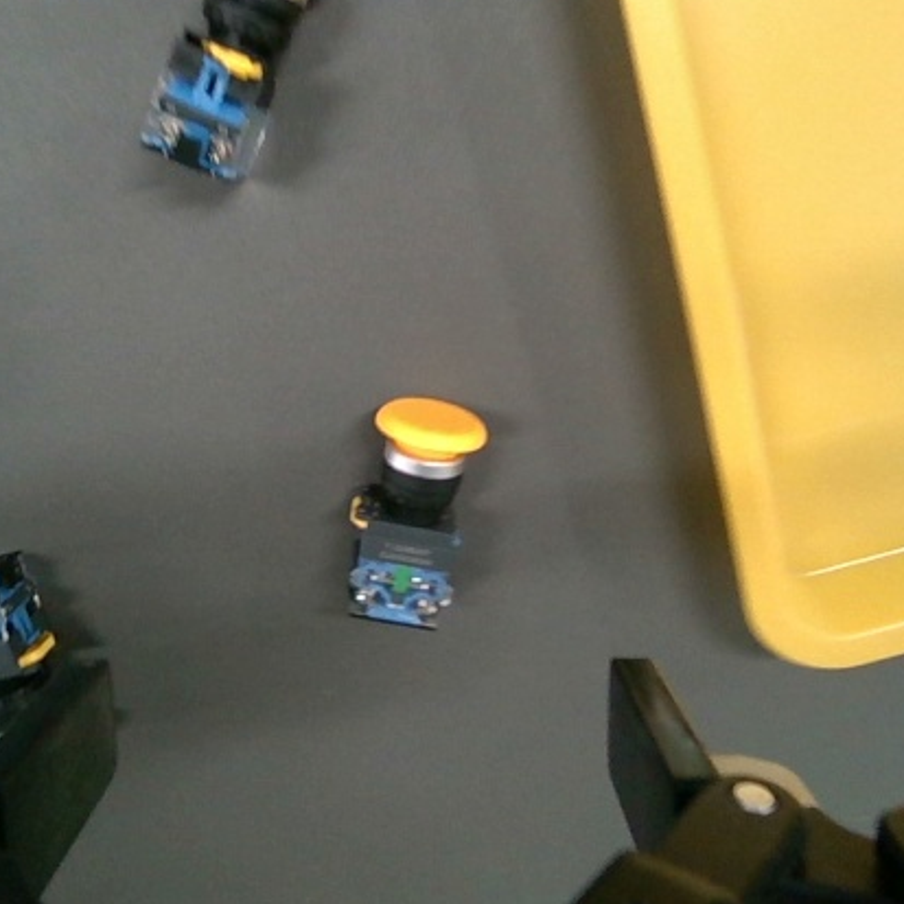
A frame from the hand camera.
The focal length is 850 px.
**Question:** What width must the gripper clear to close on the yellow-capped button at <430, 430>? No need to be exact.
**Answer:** ~4 centimeters

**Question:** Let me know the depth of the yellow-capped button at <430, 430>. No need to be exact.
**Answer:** ~29 centimeters

